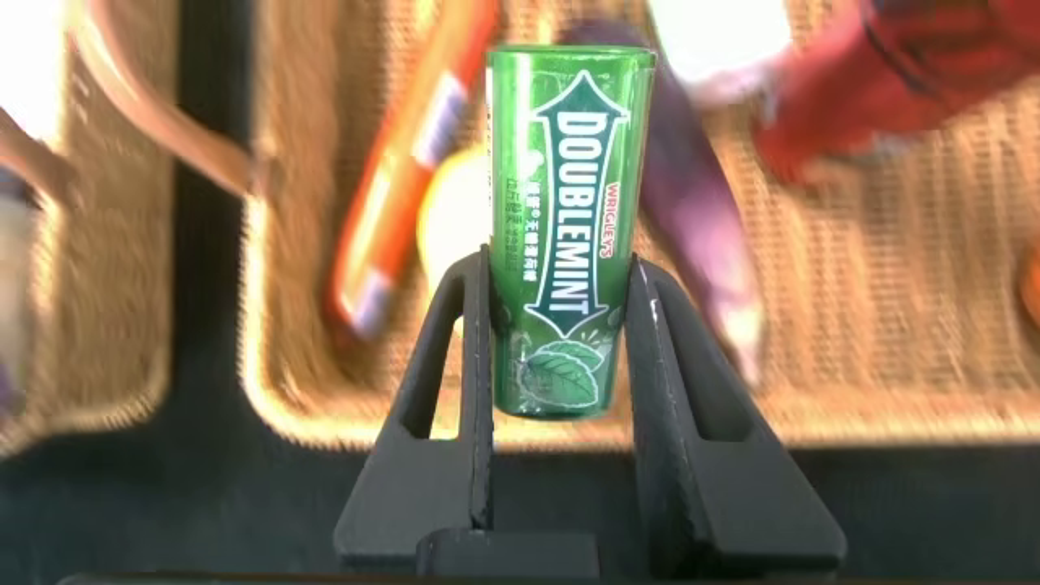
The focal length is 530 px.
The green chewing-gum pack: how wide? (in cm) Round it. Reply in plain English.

Something like 3 centimetres.

